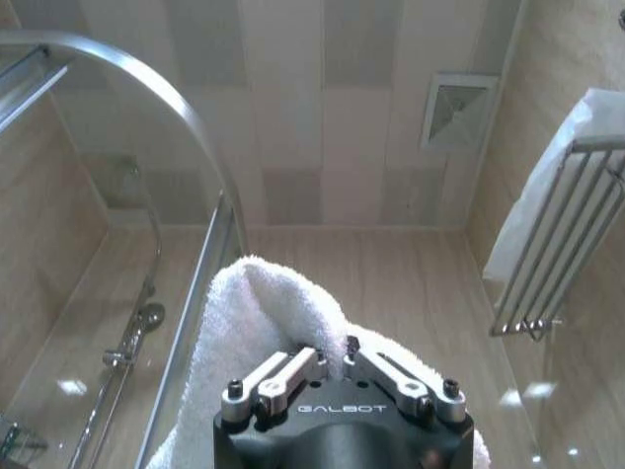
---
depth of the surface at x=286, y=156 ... 150 centimeters
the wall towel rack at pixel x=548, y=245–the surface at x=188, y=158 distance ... 141 centimeters
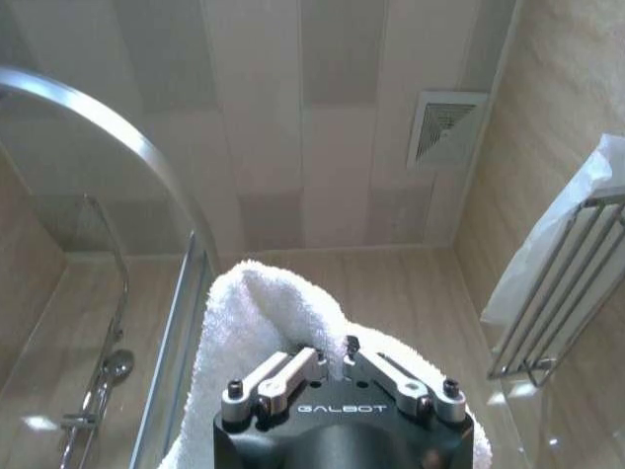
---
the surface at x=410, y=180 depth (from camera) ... 140 centimeters
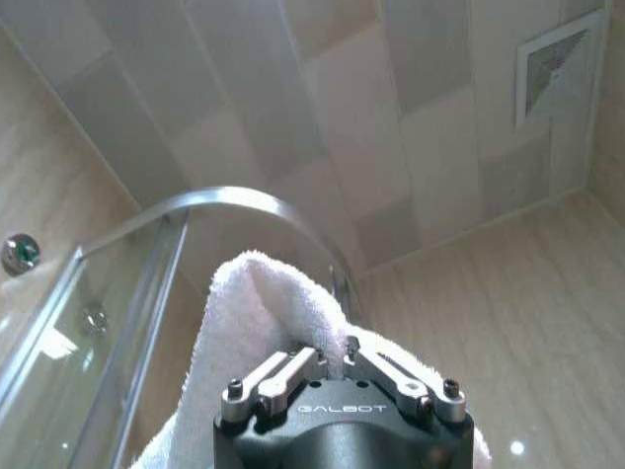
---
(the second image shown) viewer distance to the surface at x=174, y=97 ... 118 centimeters
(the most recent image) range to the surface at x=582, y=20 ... 112 centimeters
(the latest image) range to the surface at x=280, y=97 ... 122 centimeters
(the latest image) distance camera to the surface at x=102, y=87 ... 120 centimeters
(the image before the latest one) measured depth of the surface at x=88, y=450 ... 110 centimeters
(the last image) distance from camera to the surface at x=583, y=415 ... 104 centimeters
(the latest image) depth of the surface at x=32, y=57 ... 114 centimeters
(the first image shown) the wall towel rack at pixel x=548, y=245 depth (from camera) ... 85 centimeters
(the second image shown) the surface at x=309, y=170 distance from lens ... 136 centimeters
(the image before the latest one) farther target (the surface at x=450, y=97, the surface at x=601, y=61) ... the surface at x=450, y=97
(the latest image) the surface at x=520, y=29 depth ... 112 centimeters
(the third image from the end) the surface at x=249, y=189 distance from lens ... 160 centimeters
